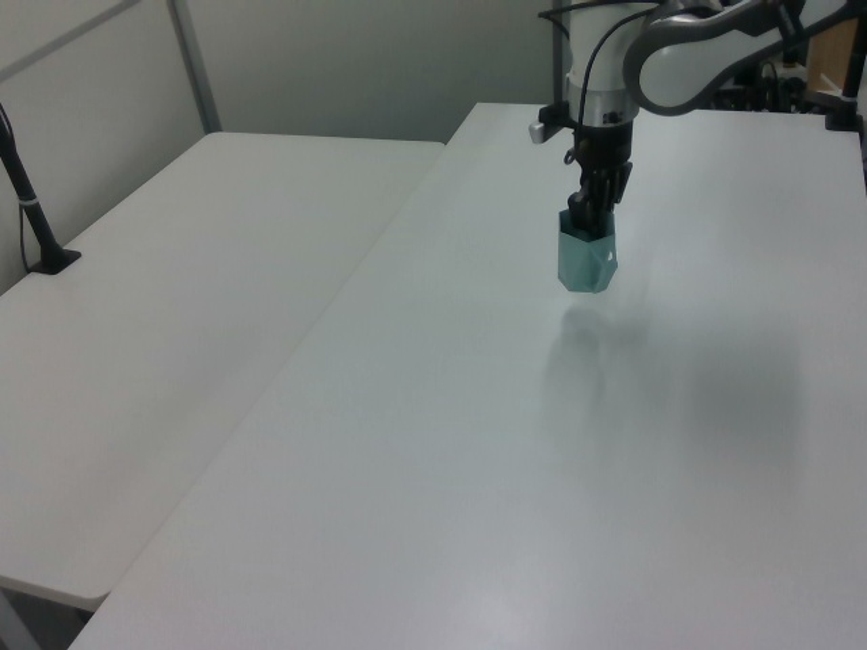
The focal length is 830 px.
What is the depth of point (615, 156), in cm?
105.5
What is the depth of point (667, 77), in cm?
87.1
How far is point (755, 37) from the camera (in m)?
0.84
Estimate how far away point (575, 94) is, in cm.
101.9
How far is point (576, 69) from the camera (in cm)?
100.4
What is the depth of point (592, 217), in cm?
110.9
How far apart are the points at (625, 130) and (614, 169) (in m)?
0.07
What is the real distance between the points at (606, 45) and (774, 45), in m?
0.19
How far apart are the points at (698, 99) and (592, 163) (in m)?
0.20
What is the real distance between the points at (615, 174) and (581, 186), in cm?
5.7
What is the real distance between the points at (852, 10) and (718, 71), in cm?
13.2
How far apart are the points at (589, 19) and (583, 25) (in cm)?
1.1
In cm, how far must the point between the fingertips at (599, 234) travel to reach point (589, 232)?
2.4
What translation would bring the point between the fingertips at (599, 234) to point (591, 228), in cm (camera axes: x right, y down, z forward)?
-1.6, -0.7, -2.3
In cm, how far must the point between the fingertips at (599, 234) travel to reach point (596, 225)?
3.5
